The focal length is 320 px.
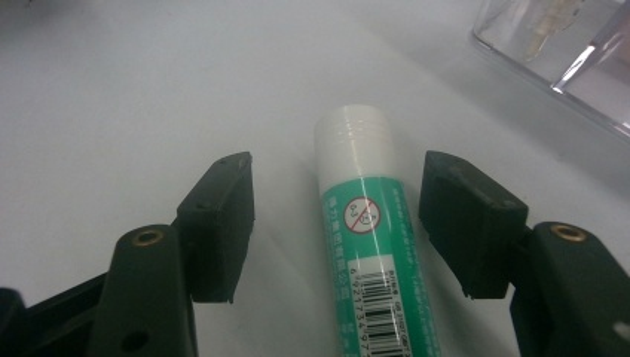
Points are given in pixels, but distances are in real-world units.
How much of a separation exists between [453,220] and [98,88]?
0.517 feet

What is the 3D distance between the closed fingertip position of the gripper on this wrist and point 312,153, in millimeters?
22

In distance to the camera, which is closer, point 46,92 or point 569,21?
point 569,21

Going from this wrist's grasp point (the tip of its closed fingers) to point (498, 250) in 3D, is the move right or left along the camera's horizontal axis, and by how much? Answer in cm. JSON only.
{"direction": "right", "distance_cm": 3.1}

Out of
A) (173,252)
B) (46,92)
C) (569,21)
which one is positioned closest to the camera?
(173,252)

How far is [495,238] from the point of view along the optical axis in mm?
69

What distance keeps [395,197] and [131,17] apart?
166mm

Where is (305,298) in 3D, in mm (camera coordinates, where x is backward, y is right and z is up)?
(-101, -3, -37)

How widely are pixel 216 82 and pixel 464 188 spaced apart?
11.2cm

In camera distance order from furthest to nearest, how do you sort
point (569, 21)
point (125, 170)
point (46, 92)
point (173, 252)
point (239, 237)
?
1. point (46, 92)
2. point (125, 170)
3. point (569, 21)
4. point (239, 237)
5. point (173, 252)

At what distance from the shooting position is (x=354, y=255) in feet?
0.268

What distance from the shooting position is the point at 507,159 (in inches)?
4.49

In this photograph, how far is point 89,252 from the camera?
0.114 meters

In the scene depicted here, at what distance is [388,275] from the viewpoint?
7.8cm

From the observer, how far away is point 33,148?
0.444ft

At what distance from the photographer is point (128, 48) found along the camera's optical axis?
0.511 ft

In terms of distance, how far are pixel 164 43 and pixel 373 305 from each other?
15.1 cm

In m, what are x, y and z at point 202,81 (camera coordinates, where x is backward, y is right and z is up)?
(-0.142, -0.049, 0.044)

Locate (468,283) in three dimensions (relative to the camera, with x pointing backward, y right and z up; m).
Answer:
(-0.075, 0.036, -0.024)

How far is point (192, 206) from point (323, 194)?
0.038 metres

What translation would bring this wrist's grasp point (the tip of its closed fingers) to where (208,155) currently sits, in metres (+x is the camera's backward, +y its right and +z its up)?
(-0.014, -0.050, 0.018)

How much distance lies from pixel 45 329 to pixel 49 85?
0.136 m

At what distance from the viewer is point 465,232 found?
7.5cm

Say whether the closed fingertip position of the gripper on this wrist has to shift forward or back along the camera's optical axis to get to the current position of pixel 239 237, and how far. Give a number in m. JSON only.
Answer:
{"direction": "back", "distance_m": 0.029}

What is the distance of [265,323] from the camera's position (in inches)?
3.89

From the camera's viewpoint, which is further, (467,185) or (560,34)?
(560,34)

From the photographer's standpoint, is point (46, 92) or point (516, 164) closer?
point (516, 164)
